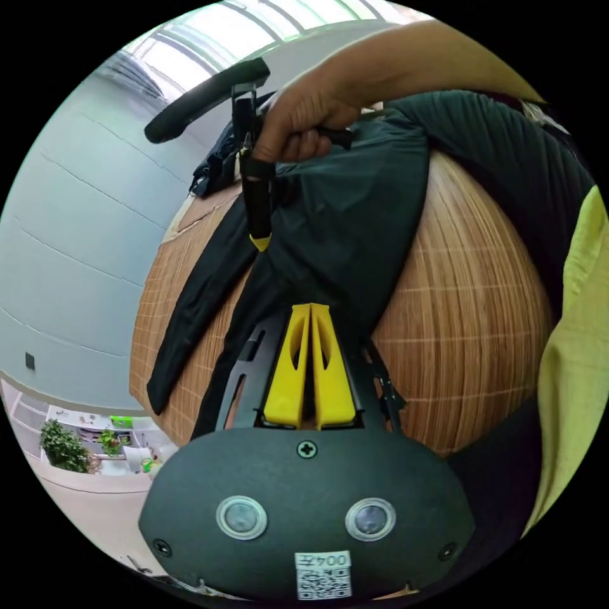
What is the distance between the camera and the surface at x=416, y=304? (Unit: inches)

9.4 inches.

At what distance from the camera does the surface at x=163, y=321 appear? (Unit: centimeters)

59.2 centimeters.

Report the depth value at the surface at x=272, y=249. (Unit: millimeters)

351 millimeters.

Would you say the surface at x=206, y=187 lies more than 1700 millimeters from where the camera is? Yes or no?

No.

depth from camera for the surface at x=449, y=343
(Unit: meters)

0.205 meters.

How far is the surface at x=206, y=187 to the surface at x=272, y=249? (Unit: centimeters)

82.5 centimeters.

